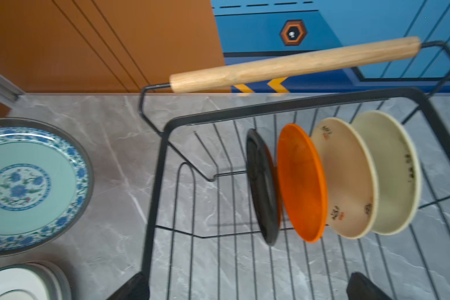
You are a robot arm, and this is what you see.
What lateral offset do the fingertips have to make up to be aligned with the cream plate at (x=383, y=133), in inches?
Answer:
right by 6.3 in
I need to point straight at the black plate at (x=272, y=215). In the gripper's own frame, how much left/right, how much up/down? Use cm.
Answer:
right by 2.6 cm, down by 5.6 cm
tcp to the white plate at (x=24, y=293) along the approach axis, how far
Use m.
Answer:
approx. 0.132 m
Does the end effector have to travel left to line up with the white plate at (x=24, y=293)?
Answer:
yes
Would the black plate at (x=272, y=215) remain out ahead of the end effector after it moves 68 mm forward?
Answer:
yes
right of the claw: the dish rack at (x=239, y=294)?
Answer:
no
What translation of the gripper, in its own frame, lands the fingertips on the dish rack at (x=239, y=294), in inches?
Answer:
left by 0.6 in, down by 8.1 in, forward by 5.0 in
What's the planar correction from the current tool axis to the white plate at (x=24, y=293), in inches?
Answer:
left by 13.6 in, down by 8.1 in
